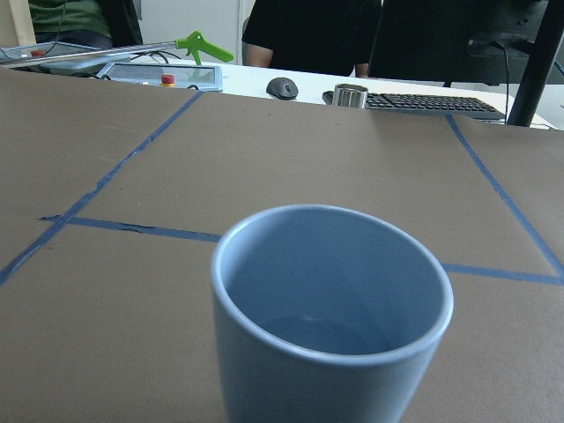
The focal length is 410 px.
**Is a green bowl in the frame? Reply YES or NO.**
NO

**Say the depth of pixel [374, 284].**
0.170 metres

